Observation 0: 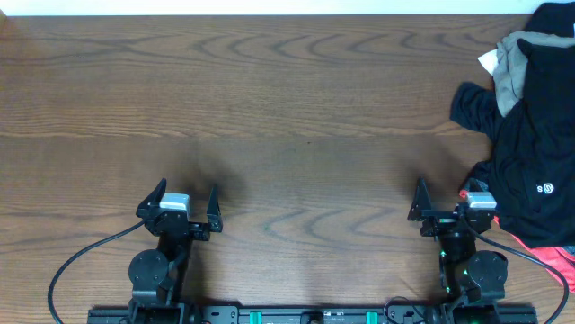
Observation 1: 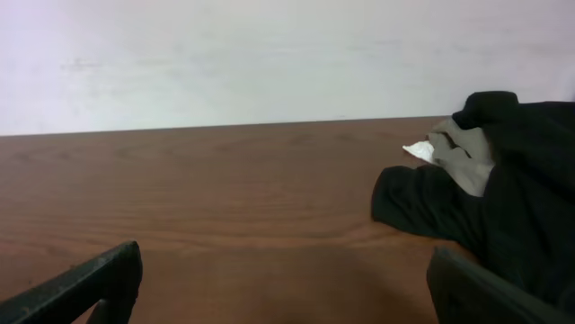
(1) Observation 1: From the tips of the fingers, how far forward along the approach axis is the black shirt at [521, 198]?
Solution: 17.0 cm
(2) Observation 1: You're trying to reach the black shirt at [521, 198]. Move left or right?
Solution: right
